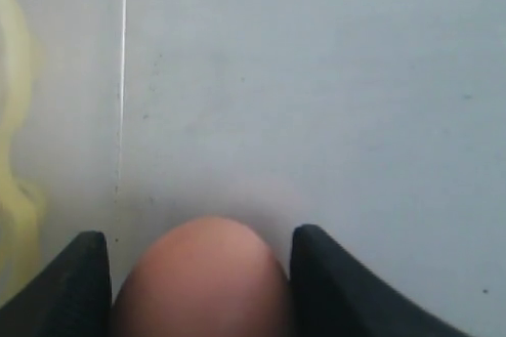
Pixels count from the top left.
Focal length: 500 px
1. fingers to the brown egg @ (203, 311) how far
Use mm.
23 mm
